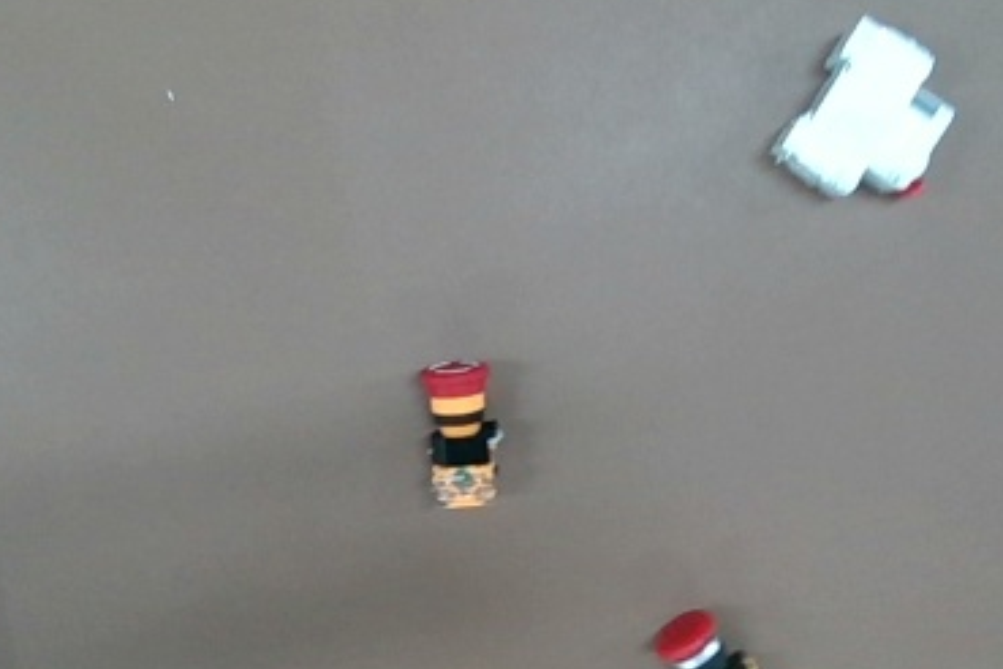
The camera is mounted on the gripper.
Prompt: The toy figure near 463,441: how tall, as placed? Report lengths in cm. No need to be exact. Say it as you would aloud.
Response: Three centimetres.

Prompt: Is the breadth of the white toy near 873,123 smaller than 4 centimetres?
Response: No.

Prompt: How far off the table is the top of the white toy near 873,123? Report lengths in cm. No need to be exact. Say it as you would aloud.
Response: Three centimetres.

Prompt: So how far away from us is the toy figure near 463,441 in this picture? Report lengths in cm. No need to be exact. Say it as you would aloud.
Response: Fifty-seven centimetres.

